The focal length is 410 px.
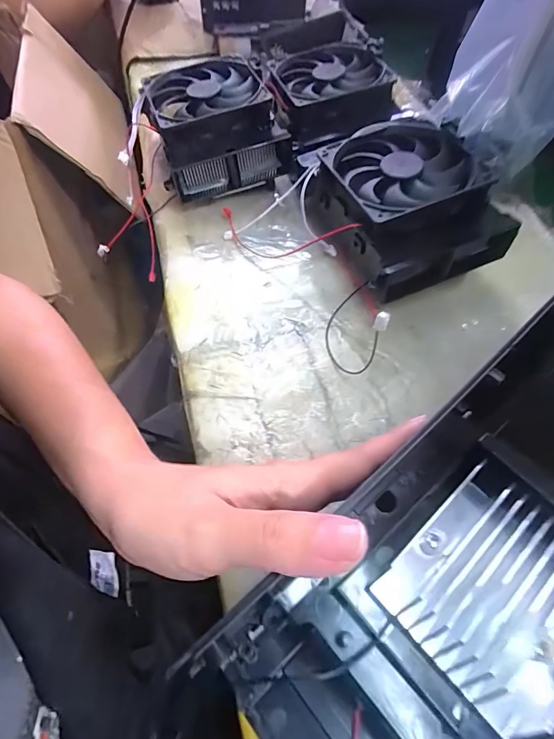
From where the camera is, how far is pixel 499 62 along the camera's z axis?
40.6cm

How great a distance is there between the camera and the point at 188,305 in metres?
0.39

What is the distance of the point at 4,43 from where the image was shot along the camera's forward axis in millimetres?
687

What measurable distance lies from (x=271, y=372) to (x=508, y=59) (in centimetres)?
39.3

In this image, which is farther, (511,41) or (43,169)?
(43,169)

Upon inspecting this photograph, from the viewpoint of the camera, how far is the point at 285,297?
0.39 metres

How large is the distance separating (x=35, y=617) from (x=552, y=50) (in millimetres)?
578

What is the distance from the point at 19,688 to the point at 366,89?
1.821 feet

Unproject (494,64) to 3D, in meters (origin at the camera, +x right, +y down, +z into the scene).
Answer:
(0.219, -0.308, 0.409)

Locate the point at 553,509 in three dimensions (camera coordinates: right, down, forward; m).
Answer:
(0.113, 0.057, 0.167)

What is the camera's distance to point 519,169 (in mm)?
451

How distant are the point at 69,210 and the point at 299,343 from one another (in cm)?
44.8

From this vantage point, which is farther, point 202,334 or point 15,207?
point 15,207

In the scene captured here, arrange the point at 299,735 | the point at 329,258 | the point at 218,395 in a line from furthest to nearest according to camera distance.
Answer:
the point at 329,258, the point at 218,395, the point at 299,735

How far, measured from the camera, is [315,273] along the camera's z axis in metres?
0.41

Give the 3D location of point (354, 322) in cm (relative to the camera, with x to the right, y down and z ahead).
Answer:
(7.3, -4.5, 38.1)

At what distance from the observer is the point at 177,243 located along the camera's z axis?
1.430 feet

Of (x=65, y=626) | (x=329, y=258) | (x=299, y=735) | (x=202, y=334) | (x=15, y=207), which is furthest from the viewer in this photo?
(x=15, y=207)

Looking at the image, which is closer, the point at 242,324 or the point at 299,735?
the point at 299,735

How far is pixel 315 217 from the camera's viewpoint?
0.47 metres

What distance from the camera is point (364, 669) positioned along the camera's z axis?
16.1 cm

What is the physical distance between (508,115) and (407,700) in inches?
20.01

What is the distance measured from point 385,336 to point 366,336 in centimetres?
1.9
